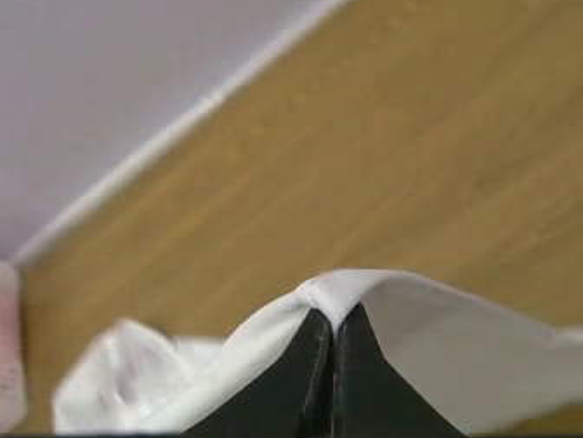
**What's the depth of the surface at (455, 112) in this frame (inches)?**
20.3 inches.

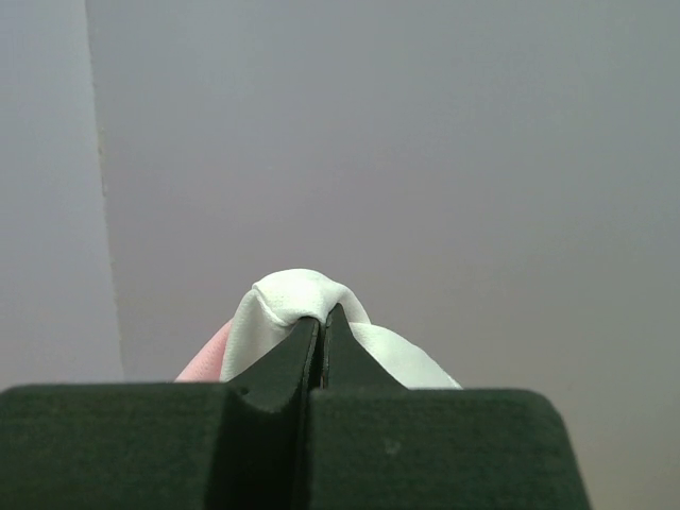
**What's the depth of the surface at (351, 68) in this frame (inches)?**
16.7 inches.

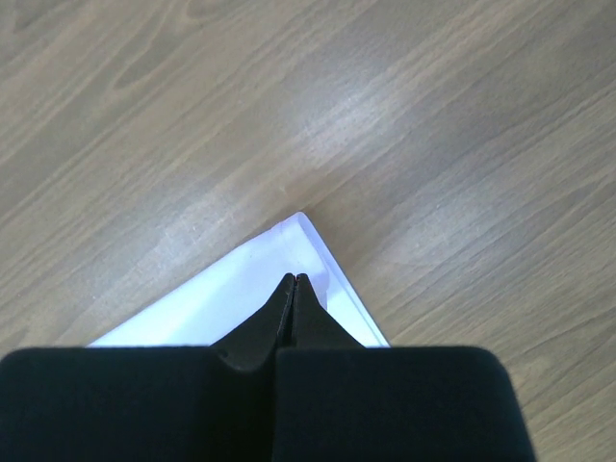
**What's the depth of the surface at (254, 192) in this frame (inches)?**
8.7 inches.

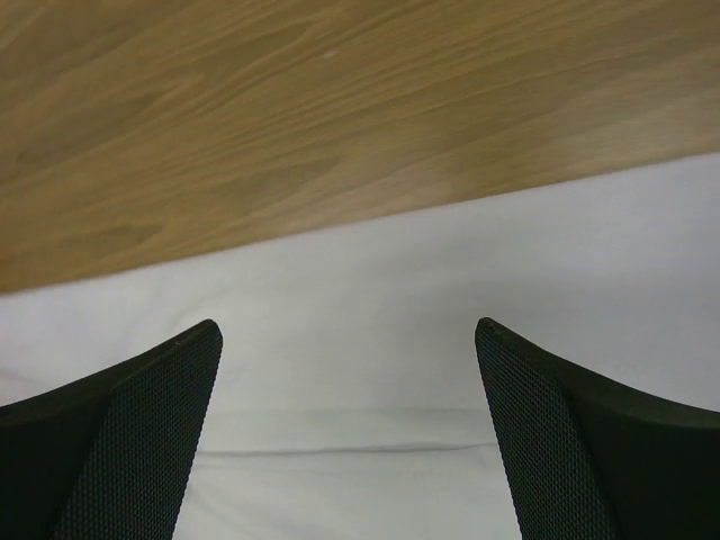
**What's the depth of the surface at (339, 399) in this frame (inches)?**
9.8 inches.

